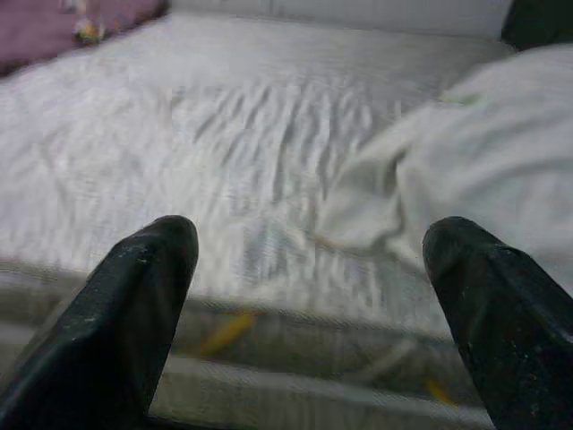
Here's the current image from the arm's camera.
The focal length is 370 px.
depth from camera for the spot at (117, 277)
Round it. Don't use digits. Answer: six centimetres
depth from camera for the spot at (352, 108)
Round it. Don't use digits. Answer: seventy centimetres
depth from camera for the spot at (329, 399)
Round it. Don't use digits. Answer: thirty-four centimetres
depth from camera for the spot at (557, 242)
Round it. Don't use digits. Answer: twenty-seven centimetres
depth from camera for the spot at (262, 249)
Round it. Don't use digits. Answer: thirty-eight centimetres
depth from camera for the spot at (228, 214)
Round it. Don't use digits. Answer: forty-two centimetres
